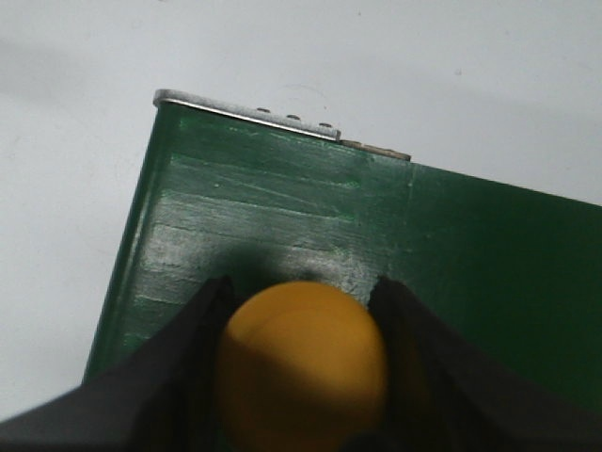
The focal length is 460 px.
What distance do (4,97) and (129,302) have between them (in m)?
0.15

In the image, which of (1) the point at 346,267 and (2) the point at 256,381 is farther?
(1) the point at 346,267

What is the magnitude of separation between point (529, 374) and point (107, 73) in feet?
0.85

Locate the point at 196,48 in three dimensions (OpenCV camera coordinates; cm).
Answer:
(-6.2, -9.2, 27.2)

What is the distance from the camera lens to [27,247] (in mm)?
246

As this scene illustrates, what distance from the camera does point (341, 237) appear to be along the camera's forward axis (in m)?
0.20

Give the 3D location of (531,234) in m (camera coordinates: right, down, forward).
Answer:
(0.102, 0.013, 0.205)

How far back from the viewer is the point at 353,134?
0.901 ft

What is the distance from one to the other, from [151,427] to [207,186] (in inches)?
5.30

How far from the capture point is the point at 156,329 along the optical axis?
7.21 inches

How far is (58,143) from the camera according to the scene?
0.836 feet

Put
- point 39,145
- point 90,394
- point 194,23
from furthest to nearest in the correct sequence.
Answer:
1. point 194,23
2. point 39,145
3. point 90,394

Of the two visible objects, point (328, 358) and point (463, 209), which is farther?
point (463, 209)

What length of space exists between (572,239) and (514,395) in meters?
0.16

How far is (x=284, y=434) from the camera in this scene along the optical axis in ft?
0.32

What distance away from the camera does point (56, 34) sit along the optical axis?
0.854 ft

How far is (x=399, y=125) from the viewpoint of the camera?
278 mm

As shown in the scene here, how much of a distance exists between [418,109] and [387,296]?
0.623ft

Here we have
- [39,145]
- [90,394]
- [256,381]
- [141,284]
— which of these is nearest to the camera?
[90,394]

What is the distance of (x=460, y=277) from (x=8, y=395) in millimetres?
230

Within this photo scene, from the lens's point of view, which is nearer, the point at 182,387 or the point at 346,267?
the point at 182,387

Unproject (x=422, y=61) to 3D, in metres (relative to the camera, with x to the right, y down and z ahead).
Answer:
(0.075, -0.089, 0.287)

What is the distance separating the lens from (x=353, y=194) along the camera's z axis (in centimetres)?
19.9
